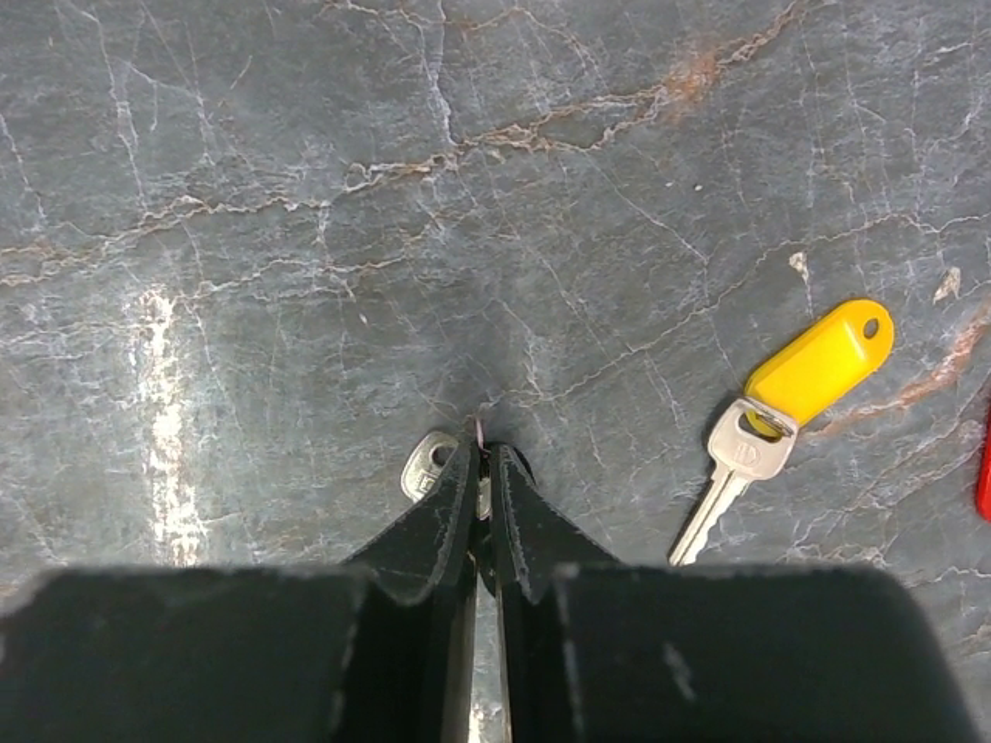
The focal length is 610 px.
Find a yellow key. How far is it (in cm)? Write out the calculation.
Position in the image: (847, 344)
Edge pixels: (770, 405), (887, 314)
Span in pixels = √((887 - 770)² + (405 - 314)²) = 148 px
Actual span ≈ 4.2 cm
Distance from the camera = focal length × actual span / span in pixels = 610 × 4.2 / 148 = 17.3 cm
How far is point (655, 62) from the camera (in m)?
0.146
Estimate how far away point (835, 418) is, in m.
0.172
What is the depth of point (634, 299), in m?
0.156
